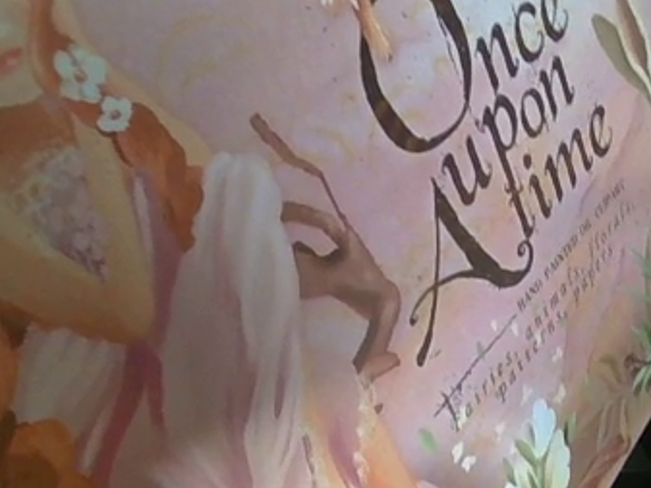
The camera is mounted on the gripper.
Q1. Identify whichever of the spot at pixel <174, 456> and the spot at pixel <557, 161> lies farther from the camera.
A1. the spot at pixel <557, 161>

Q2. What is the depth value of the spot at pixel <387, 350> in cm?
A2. 11.6 cm

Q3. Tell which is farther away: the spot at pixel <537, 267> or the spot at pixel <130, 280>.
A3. the spot at pixel <537, 267>

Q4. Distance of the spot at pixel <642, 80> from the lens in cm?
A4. 16.6 cm

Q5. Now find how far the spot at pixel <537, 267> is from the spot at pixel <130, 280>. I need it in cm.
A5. 8.3 cm

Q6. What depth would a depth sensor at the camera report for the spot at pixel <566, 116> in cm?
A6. 14.7 cm

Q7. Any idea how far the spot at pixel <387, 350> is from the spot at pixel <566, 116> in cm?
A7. 6.4 cm

